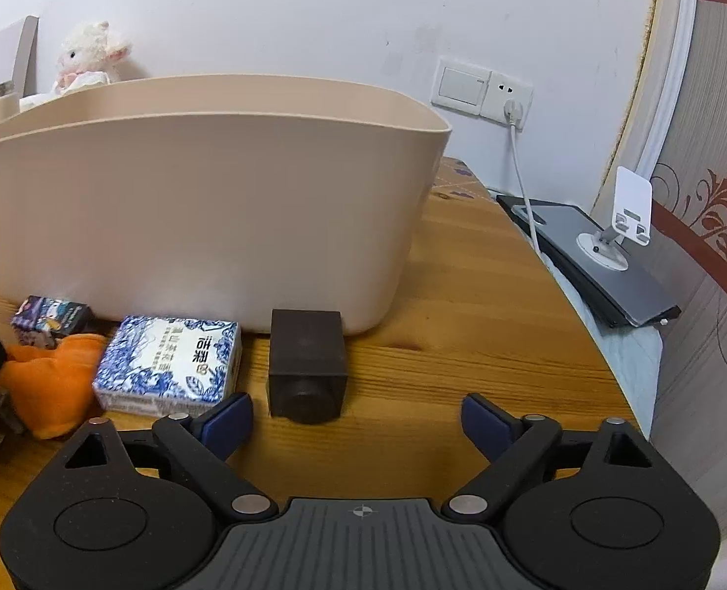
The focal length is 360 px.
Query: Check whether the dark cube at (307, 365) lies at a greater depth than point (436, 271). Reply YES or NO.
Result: NO
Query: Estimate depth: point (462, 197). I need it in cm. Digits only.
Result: 43.6
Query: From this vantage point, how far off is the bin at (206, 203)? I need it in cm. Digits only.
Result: 13.0
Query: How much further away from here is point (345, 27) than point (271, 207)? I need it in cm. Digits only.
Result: 32.7
